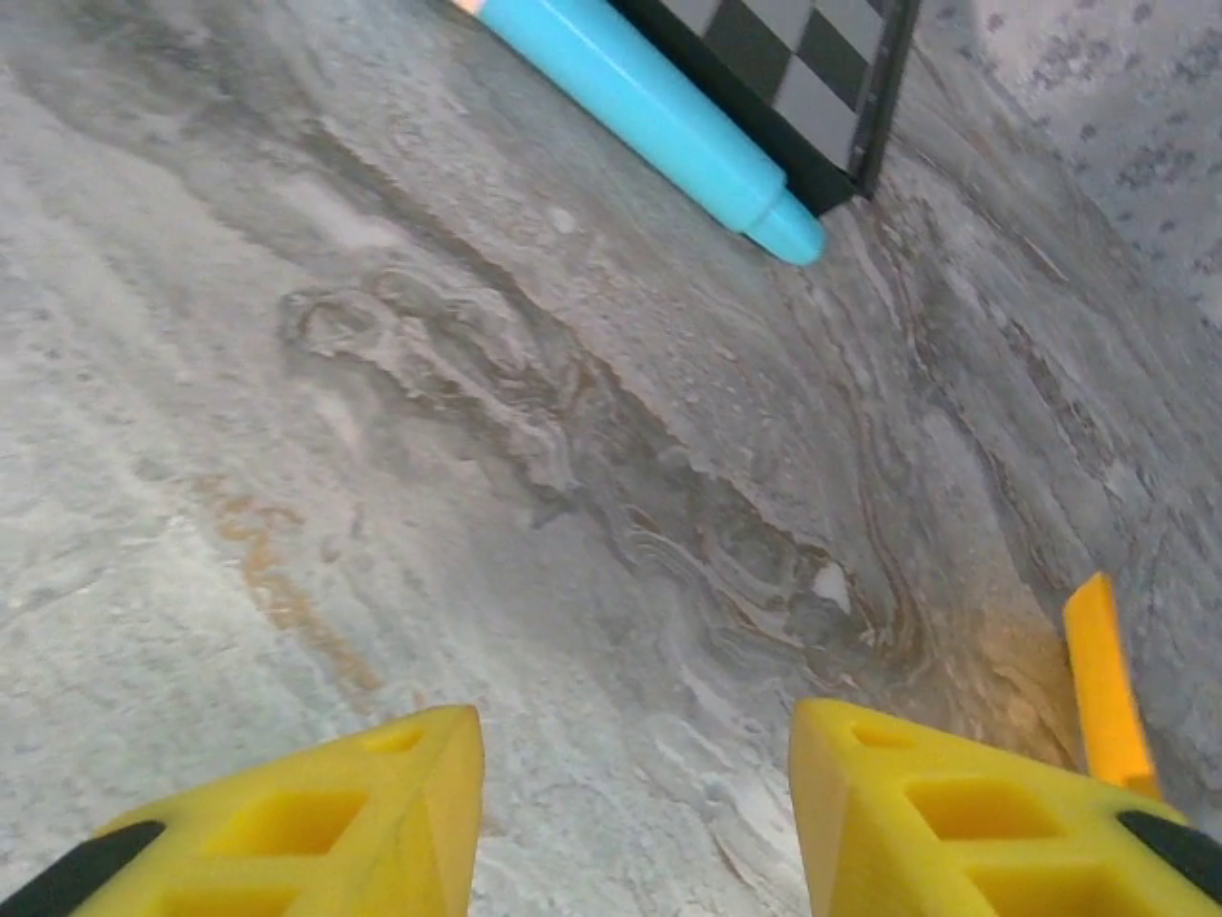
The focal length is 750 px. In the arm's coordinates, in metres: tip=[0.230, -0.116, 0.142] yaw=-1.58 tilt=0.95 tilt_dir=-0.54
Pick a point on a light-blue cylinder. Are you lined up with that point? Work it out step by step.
Light-blue cylinder: at (650, 119)
Where the gripper would land, going straight down: (346, 728)
Offset right in the picture ≈ 0.080 m
Offset up in the picture ≈ 0.216 m
Picture right, in the arm's axes = (cos(yaw), sin(yaw)) = (cos(-1.58), sin(-1.58)) = (-0.009, -1.000)
Picture up, in the arm's axes = (-sin(yaw), cos(yaw)) = (1.000, -0.009)
Move = offset right · picture right + offset up · picture up = 0.080 · (-0.009, -1.000) + 0.216 · (1.000, -0.009) = (0.215, -0.082) m
New position = tip + move = (0.230, -0.116) + (0.215, -0.082) = (0.445, -0.198) m
Distance to move = √(0.215² + (-0.082)²) = 0.230 m
Lined up (within 0.02 m)? 0.230 ≥ 0.02, so no
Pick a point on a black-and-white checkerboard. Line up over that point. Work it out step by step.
Black-and-white checkerboard: at (812, 58)
Where the gripper would land, going straight down: (346, 728)
Offset right in the picture ≈ 0.154 m
Offset up in the picture ≈ 0.274 m
Picture right, in the arm's axes = (cos(yaw), sin(yaw)) = (cos(-1.58), sin(-1.58)) = (-0.009, -1.000)
Picture up, in the arm's axes = (-sin(yaw), cos(yaw)) = (1.000, -0.009)
Move = offset right · picture right + offset up · picture up = 0.154 · (-0.009, -1.000) + 0.274 · (1.000, -0.009) = (0.273, -0.156) m
New position = tip + move = (0.230, -0.116) + (0.273, -0.156) = (0.503, -0.272) m
Distance to move = √(0.273² + (-0.156)²) = 0.314 m
Lined up before the move (within 0.02 m)? 0.314 ≥ 0.02, so no
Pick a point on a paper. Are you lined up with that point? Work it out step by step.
Paper: at (1104, 673)
Where the gripper would land, going straight down: (346, 728)
Offset right in the picture ≈ 0.334 m
Offset up in the picture ≈ 0.020 m
Picture right, in the arm's axes = (cos(yaw), sin(yaw)) = (cos(-1.58), sin(-1.58)) = (-0.009, -1.000)
Picture up, in the arm's axes = (-sin(yaw), cos(yaw)) = (1.000, -0.009)
Move = offset right · picture right + offset up · picture up = 0.334 · (-0.009, -1.000) + 0.020 · (1.000, -0.009) = (0.017, -0.334) m
New position = tip + move = (0.230, -0.116) + (0.017, -0.334) = (0.247, -0.450) m
Distance to move = √(0.017² + (-0.334)²) = 0.334 m
Lined up (within 0.02 m)? 0.334 ≥ 0.02, so no
